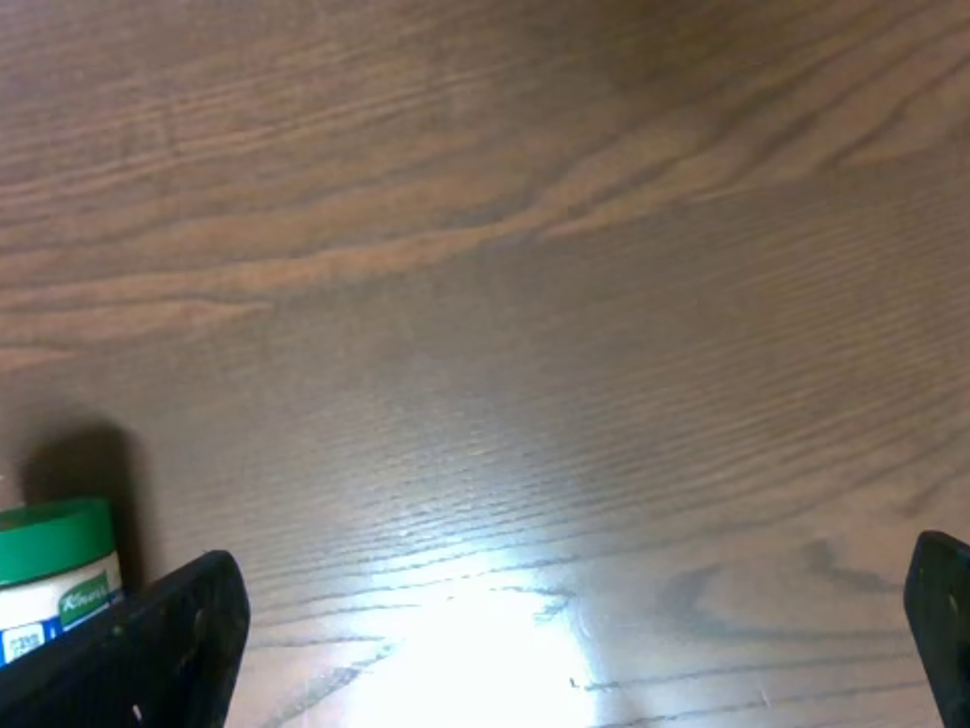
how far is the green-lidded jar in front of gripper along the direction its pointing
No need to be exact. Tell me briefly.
Approximately 0.14 meters.
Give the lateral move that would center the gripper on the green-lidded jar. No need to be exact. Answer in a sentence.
It's 0.23 meters to the left.
